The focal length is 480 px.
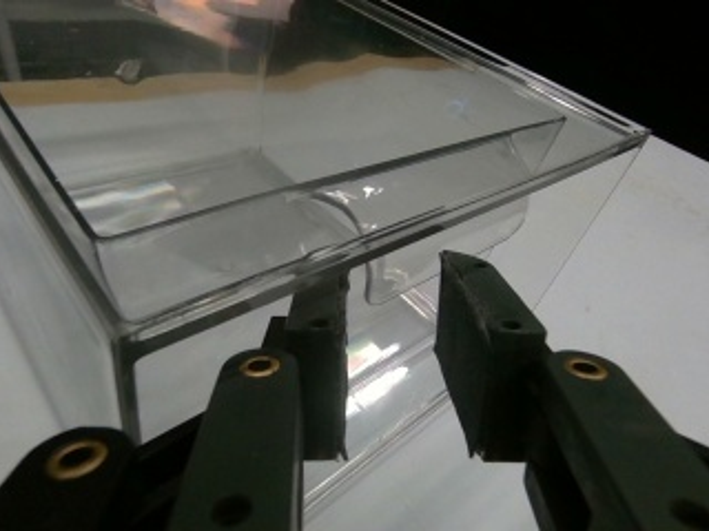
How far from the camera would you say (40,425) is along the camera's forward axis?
0.148 metres

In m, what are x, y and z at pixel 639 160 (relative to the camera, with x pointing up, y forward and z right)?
(0.100, 0.457, 0.269)

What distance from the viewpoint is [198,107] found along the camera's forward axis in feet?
0.871

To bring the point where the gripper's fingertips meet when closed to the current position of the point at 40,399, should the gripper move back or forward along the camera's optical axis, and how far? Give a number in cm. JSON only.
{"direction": "forward", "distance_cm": 4.1}

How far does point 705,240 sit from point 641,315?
14.4cm

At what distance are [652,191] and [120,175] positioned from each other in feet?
1.327

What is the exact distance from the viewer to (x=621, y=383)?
0.067m

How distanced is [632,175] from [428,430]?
351 mm

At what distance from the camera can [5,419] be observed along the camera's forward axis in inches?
5.80

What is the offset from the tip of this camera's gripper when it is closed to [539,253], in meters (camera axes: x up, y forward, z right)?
(0.012, 0.053, 0.056)

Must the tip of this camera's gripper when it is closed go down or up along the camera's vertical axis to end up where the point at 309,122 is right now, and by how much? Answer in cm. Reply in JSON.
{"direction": "up", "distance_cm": 8.4}

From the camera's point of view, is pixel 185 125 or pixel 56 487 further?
pixel 185 125

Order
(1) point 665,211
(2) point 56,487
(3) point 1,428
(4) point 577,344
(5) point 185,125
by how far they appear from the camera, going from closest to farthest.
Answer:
1. (2) point 56,487
2. (3) point 1,428
3. (4) point 577,344
4. (5) point 185,125
5. (1) point 665,211

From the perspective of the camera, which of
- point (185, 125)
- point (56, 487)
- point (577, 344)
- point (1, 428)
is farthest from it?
point (185, 125)

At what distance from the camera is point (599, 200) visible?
15.5 cm

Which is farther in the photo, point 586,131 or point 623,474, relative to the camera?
point 586,131

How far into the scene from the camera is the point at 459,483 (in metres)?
0.168

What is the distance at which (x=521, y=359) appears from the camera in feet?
0.244

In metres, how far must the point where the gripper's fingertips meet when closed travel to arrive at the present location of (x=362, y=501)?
0.080

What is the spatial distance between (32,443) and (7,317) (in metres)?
0.055

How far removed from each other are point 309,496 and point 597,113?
149 mm

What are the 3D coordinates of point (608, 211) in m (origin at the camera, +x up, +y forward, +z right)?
(0.040, 0.358, 0.188)

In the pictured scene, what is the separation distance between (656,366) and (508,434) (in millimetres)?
206

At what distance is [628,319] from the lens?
26.2 centimetres

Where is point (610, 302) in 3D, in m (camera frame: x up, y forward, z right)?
(-0.021, 0.271, 0.143)

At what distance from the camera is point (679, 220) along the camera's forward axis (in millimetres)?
375
